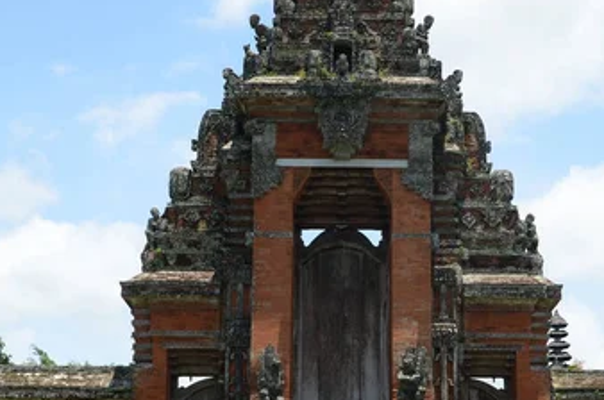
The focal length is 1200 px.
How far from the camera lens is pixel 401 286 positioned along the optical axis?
20.7 m

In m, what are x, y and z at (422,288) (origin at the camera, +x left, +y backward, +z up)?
(-2.09, -20.68, -1.53)

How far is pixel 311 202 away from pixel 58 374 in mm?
5748

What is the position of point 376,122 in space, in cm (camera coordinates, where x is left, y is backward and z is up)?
(-132, -2131, 138)

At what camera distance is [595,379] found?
22.4 meters

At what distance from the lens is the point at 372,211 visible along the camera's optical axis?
23267 mm

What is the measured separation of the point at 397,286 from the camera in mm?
20654

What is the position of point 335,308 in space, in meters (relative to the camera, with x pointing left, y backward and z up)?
(-0.64, -23.10, -2.08)

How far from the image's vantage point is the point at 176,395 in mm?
23198

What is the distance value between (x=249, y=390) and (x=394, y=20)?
758 centimetres

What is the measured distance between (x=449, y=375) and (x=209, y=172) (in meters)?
6.23

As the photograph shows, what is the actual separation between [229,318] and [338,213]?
3196 mm

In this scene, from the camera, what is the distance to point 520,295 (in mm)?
21865

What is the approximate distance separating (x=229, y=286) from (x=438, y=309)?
3827 mm

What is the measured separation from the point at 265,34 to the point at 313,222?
3.78 metres

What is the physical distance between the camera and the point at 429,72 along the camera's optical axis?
21.7m

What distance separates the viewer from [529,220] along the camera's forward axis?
2284 centimetres

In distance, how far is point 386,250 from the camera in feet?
75.3
